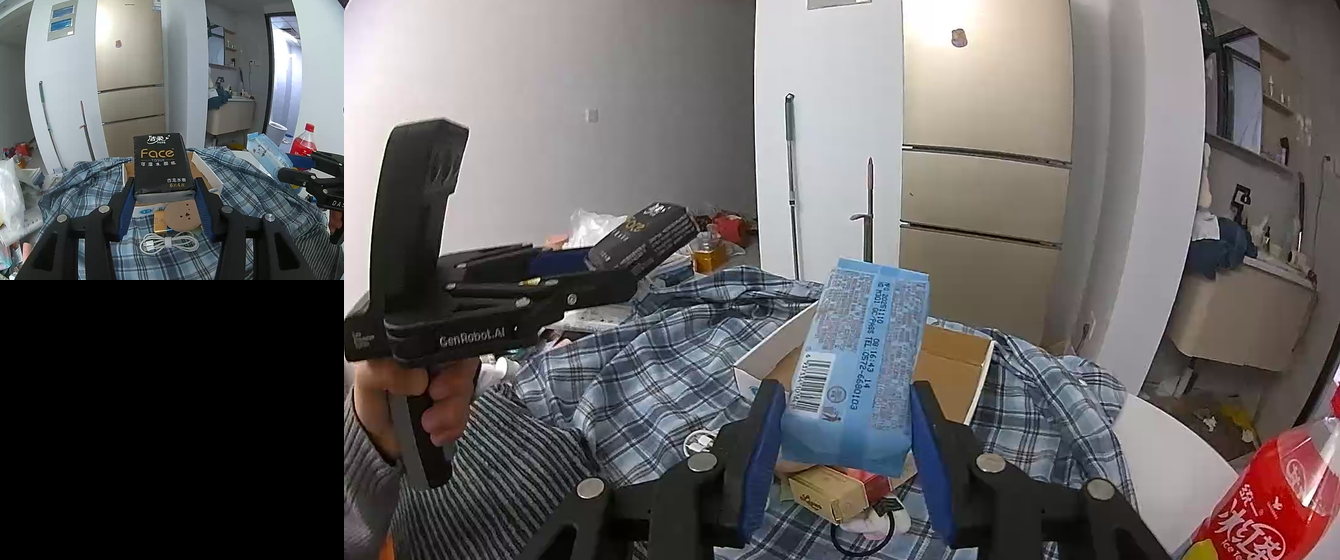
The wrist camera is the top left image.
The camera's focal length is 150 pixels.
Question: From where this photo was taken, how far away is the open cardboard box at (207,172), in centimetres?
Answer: Maybe 43.4 centimetres.

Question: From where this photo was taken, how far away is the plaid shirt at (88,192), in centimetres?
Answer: Maybe 35.6 centimetres.

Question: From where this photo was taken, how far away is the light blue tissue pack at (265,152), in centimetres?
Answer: Maybe 16.8 centimetres.

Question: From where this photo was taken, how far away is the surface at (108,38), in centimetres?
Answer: Maybe 83.7 centimetres.

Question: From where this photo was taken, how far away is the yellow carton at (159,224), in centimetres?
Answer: Maybe 27.5 centimetres.

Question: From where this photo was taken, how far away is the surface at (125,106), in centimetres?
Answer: Maybe 109.8 centimetres.

